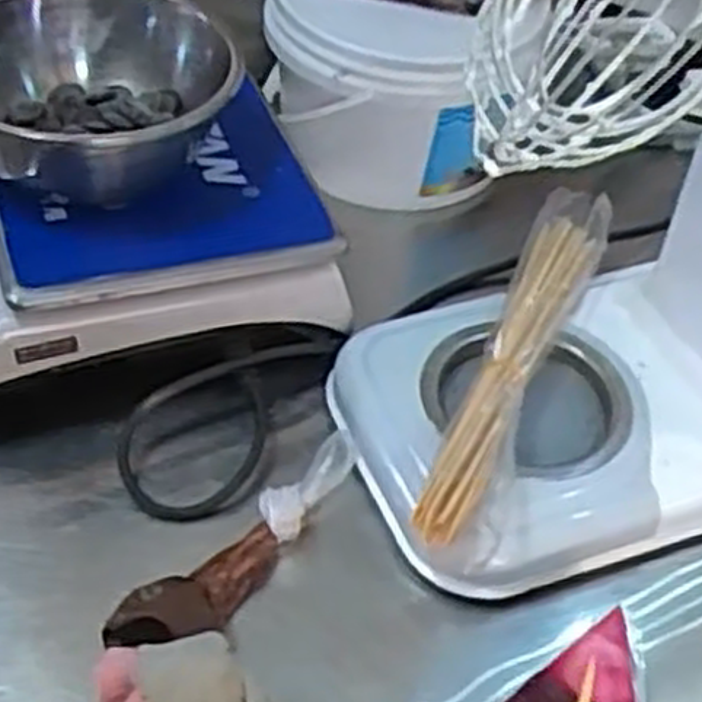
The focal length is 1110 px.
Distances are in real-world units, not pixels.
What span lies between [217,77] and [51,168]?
0.148 m

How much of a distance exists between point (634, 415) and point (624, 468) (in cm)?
4.1

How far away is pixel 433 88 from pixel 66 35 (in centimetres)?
27.9

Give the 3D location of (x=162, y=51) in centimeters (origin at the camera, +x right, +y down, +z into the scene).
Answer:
(-13.7, -21.8, 79.6)

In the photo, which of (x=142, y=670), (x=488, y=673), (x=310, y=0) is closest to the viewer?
(x=142, y=670)

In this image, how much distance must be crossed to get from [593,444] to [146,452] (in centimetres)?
30.5

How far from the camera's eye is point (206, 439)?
31.25 inches

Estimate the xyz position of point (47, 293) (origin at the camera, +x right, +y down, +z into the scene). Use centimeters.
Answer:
(-19.0, -3.6, 68.3)

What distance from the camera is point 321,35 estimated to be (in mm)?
889

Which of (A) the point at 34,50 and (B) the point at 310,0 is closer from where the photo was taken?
(A) the point at 34,50

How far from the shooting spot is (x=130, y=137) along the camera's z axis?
68.2 cm

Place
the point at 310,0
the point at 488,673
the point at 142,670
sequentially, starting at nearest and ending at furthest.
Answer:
the point at 142,670
the point at 488,673
the point at 310,0

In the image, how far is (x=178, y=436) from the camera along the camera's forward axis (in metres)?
0.781

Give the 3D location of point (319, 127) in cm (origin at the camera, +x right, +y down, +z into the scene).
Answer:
(-2.6, -18.2, 89.6)

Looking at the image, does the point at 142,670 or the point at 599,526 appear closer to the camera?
the point at 142,670

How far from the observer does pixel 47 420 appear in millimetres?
795

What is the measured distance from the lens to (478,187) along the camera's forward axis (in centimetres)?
94.8

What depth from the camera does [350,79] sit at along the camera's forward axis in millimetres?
859

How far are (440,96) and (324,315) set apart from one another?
207 mm

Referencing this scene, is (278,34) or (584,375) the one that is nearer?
(584,375)

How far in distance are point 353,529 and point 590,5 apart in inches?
14.00

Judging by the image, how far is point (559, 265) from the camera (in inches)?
30.99

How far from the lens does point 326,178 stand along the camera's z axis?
94.2 cm
